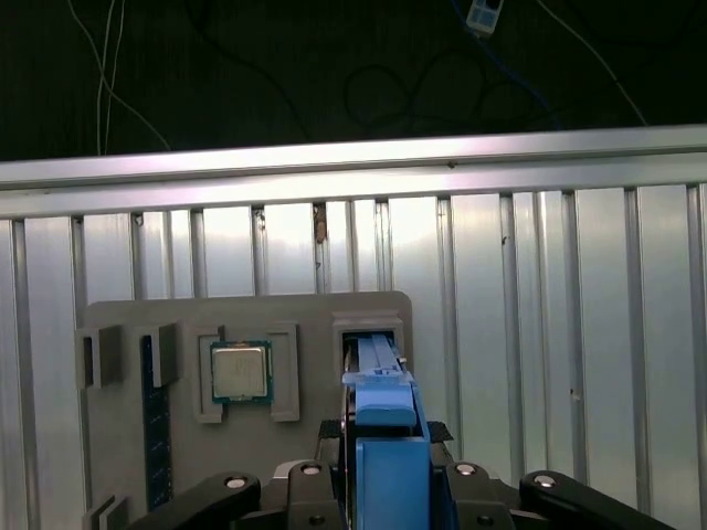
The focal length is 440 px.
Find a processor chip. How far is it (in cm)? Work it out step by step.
Position in the image: (239, 363)
Edge pixels: (240, 343), (242, 401)
Span in the image = √((242 − 240)² + (401 − 343)²) = 58 px
Actual span ≈ 3.5 cm
Distance = focal length × actual span ÷ span in the image = 440 × 3.5 ÷ 58 = 26.6 cm
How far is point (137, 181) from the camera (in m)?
0.284
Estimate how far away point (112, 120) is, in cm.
112.5
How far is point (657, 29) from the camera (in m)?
1.084
